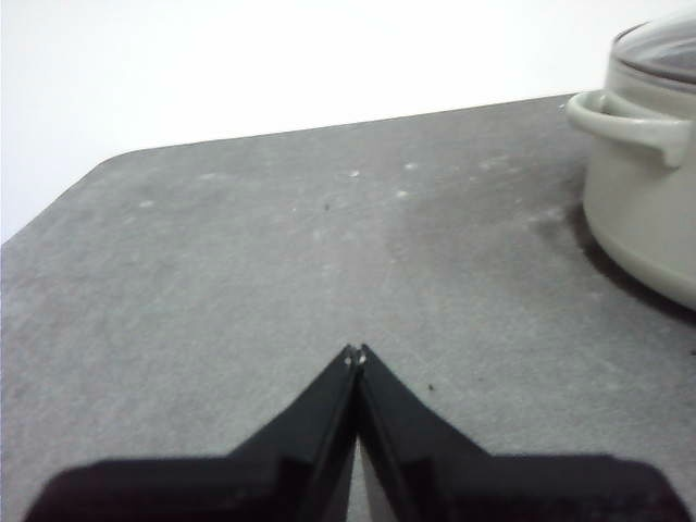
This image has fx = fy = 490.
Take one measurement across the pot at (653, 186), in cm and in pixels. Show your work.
Real size ≈ 16.6 cm
Opposite edges: (630, 28), (630, 274)
Size in pixels = 274 - 28 = 246 px
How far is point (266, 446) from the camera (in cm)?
8.1
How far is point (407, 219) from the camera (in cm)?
45.0
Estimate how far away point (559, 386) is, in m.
0.267
